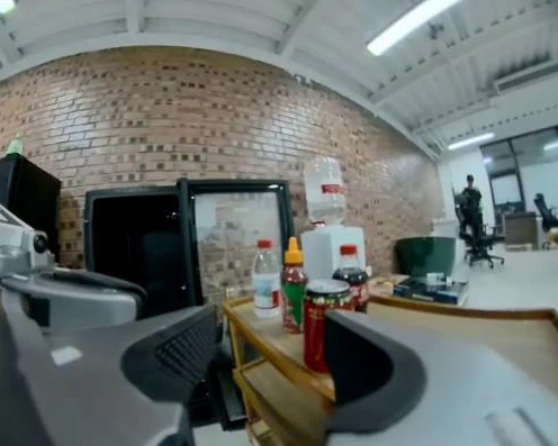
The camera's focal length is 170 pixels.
From where the picture was taken, the spot at pixel (377, 291) is about 1.20 meters away.
Measured point to point, the spot at pixel (415, 252) and the spot at pixel (385, 200) are 0.67 meters apart.
The z-distance from the camera to the spot at pixel (415, 252) is 1.56 meters.
Between the spot at pixel (385, 200) and the spot at pixel (306, 129), the one that comes first in depth is the spot at pixel (306, 129).
The estimated depth of the spot at pixel (302, 127) from the camera is 1.33 meters.
As the crow flies, the spot at pixel (306, 129) to the spot at pixel (377, 291) is 1.45 meters.
In the real scene, the spot at pixel (371, 244) and the spot at pixel (302, 127) are separated by 1.29 meters, point to point.
